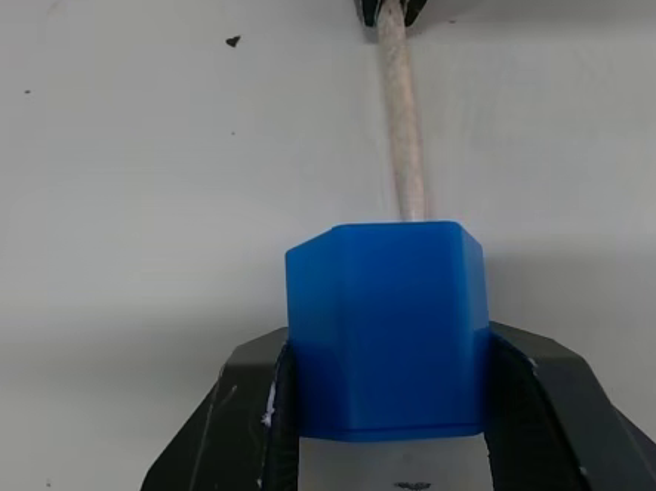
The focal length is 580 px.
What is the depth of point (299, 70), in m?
0.107
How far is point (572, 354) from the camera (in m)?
0.079
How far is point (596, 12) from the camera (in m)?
0.108
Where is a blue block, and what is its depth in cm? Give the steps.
Position in the image: (388, 318)
Endpoints: (383, 223), (394, 438)
Size in pixels = √((394 - 383)² + (438 - 223)²) = 215 px
Real size ≈ 3.0 cm
Depth = focal length × real size / size in pixels = 580 × 3.0 / 215 = 8.1 cm
